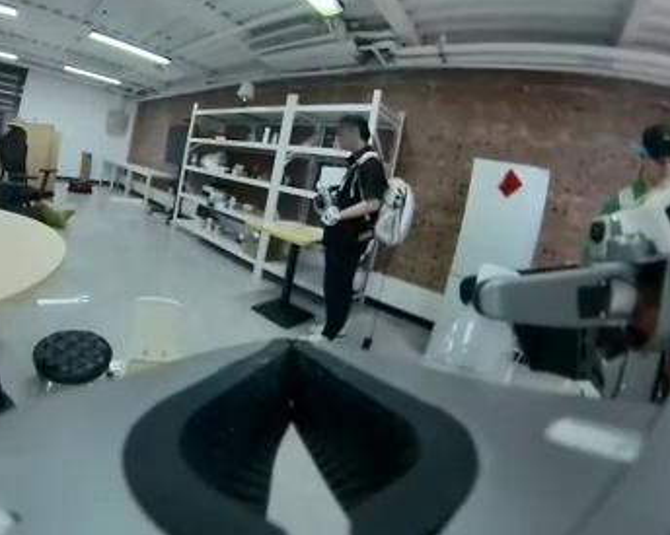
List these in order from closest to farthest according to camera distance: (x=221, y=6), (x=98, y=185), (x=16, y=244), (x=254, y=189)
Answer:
(x=16, y=244) < (x=221, y=6) < (x=254, y=189) < (x=98, y=185)

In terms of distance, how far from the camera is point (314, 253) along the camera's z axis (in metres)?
3.352

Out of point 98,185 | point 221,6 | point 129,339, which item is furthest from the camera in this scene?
point 98,185

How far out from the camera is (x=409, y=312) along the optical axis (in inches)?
112.84

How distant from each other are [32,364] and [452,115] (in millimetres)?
3420

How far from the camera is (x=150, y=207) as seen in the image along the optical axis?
4.643m

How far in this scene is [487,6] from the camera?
1.708 metres

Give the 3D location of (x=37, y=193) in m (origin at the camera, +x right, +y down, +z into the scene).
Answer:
(-2.980, -0.590, 2.006)

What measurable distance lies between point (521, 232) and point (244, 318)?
197.2cm

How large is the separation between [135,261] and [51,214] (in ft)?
4.531

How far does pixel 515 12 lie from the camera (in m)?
1.686

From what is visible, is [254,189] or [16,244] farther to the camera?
[254,189]

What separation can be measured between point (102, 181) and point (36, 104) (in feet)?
6.733

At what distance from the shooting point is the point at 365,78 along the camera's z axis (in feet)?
9.076

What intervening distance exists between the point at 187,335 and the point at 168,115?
5.177 metres

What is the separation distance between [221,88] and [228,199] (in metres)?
2.214

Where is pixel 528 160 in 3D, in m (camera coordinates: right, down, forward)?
(1.640, -0.802, 2.174)

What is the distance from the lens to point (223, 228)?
3827 mm

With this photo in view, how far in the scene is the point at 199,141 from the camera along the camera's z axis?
334.8 cm

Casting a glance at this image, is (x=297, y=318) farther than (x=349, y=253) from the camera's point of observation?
Yes

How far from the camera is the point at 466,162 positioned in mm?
2435

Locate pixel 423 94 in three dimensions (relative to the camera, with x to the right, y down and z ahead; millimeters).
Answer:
(913, -1618, 2502)

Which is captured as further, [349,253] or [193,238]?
[193,238]
